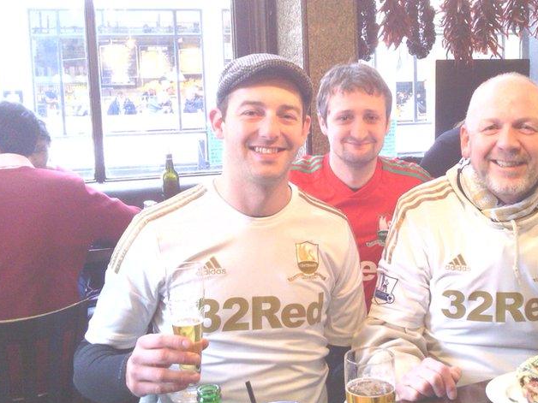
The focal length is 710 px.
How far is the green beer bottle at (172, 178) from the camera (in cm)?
376.4
